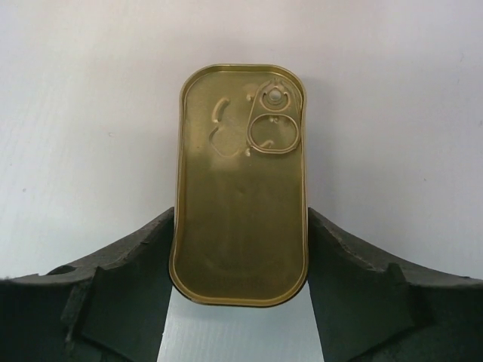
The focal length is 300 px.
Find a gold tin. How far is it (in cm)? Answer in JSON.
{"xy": [238, 252], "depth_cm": 11.7}
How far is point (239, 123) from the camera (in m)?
0.127
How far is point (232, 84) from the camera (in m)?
0.130
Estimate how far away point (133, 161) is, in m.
0.177
